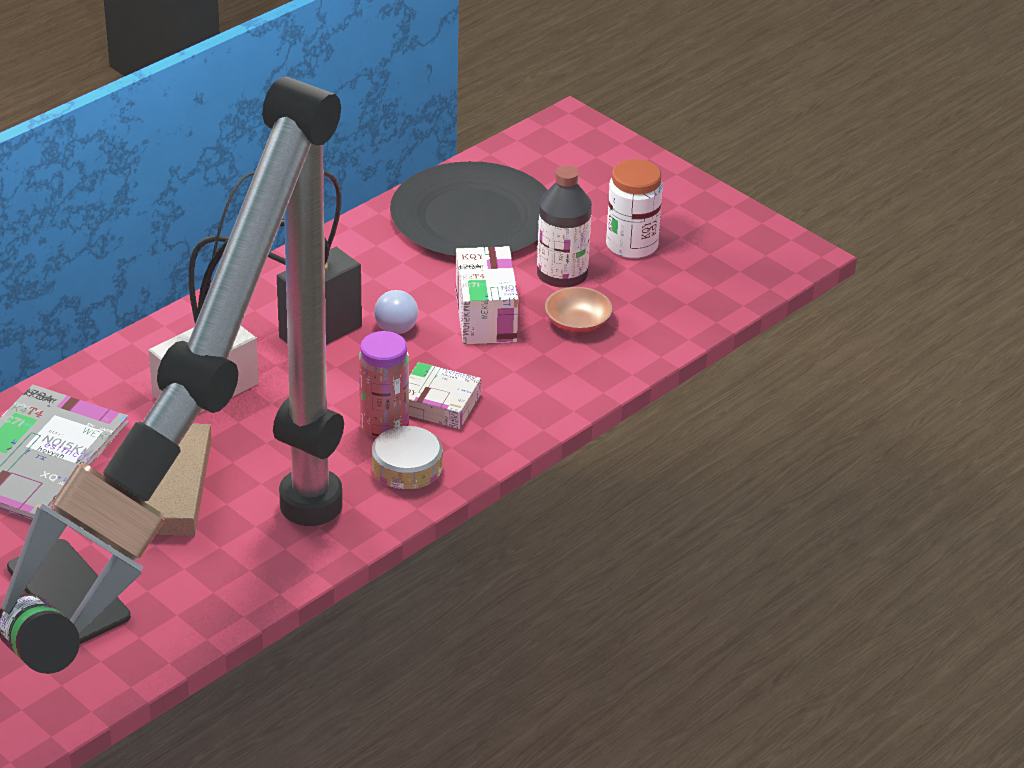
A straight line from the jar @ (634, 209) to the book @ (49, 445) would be 0.8 metres long.
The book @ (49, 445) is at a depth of 3.0 metres.
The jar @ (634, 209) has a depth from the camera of 3.3 metres.
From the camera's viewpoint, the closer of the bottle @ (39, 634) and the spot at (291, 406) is the bottle @ (39, 634).
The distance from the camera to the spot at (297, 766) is 3.8 metres.
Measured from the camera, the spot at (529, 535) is 4.3 metres away.
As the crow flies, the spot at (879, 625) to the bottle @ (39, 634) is 2.0 metres.
